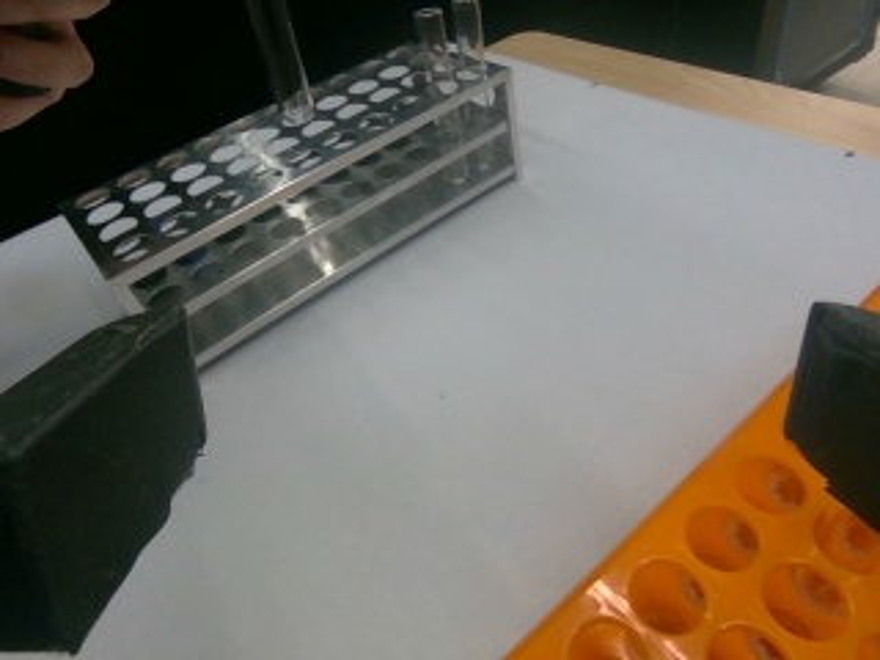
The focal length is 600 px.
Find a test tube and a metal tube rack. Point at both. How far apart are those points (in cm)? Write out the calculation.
Test tube: pixel (281, 53), depth ≈ 23.8 cm
Metal tube rack: pixel (235, 226), depth ≈ 28.5 cm
Gap across the image ≈ 7.1 cm
Depth gap = 28.5 - 23.8 = 4.7 cm
Total distance = sqrt(gap across the image^2 + depth gap^2) = sqrt(7.1^2 + 4.7^2) = 8.5 cm
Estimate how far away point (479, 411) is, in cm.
26.4
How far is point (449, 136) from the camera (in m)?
0.35
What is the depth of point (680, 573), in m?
0.15
